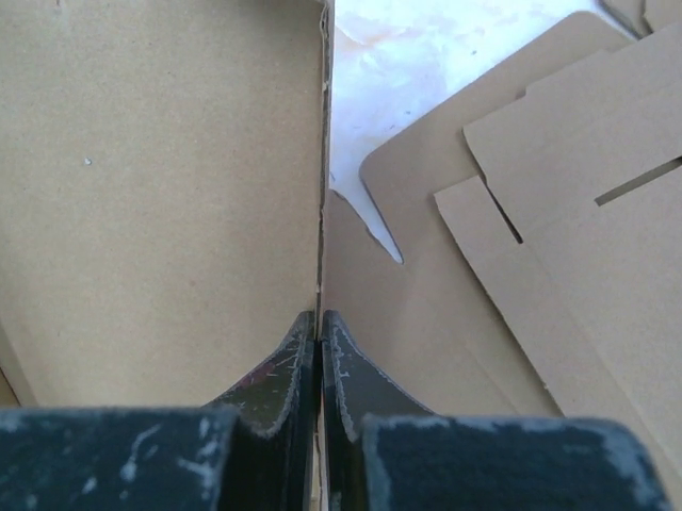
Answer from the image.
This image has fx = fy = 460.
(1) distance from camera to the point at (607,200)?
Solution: 22.6 cm.
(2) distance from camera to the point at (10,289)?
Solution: 17.9 cm.
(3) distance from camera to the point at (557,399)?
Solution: 20.0 cm.
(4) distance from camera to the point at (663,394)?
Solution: 19.6 cm.
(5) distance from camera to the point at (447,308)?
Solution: 22.2 cm.
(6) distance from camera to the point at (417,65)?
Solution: 26.9 cm.
